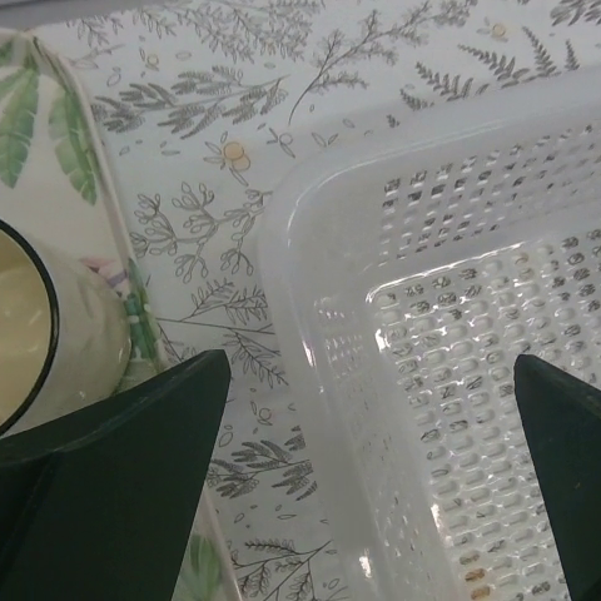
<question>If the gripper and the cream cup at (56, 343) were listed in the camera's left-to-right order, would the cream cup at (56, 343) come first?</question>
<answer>yes</answer>
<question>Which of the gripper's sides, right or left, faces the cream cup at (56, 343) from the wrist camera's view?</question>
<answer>left</answer>
